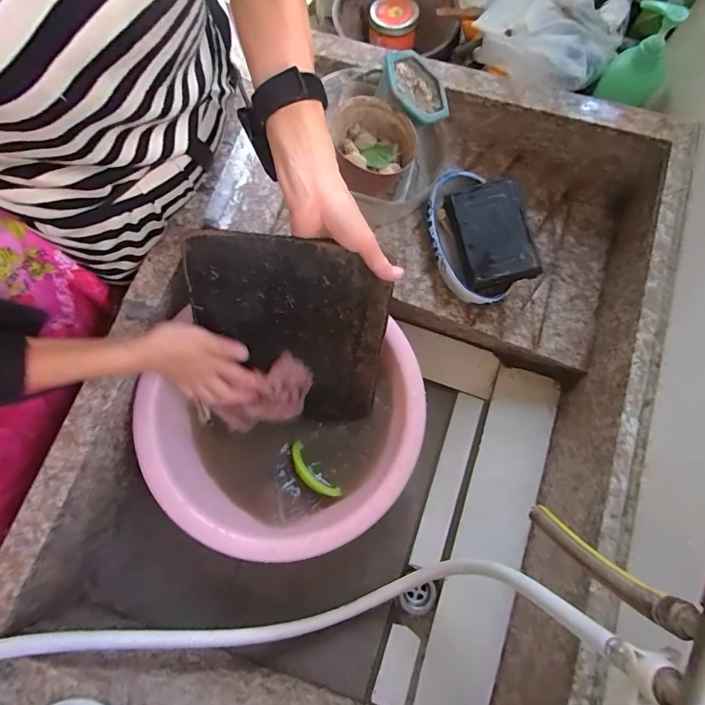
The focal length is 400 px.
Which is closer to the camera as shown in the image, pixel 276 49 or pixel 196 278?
pixel 276 49

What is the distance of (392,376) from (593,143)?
0.398 m

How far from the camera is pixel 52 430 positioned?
1.690 ft

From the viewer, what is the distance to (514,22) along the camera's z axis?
2.012 ft

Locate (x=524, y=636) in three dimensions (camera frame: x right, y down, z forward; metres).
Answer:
(0.213, 0.350, 0.499)

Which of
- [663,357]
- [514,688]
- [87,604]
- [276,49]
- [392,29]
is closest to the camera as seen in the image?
[276,49]

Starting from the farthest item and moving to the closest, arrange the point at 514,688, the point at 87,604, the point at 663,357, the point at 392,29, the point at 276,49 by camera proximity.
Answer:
the point at 392,29, the point at 87,604, the point at 514,688, the point at 663,357, the point at 276,49

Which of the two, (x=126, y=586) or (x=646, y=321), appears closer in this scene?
(x=646, y=321)

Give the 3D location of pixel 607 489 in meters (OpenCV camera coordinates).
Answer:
(0.260, 0.140, 0.413)

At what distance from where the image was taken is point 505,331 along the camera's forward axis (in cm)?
55.3

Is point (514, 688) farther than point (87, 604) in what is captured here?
No

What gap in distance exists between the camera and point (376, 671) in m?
0.526

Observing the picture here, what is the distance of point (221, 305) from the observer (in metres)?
0.446

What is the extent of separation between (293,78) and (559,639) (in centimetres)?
59.5

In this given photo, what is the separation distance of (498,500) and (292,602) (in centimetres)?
32.1

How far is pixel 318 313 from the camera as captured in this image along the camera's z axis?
1.491 feet

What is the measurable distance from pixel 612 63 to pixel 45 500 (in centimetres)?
93.8

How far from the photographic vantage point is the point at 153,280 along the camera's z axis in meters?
0.479

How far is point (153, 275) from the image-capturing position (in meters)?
0.480

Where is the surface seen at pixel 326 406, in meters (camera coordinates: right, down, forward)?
(-0.036, 0.073, 0.547)

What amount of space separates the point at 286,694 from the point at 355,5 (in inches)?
44.09

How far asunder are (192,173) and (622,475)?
1.799 ft

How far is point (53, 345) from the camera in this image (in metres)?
0.363
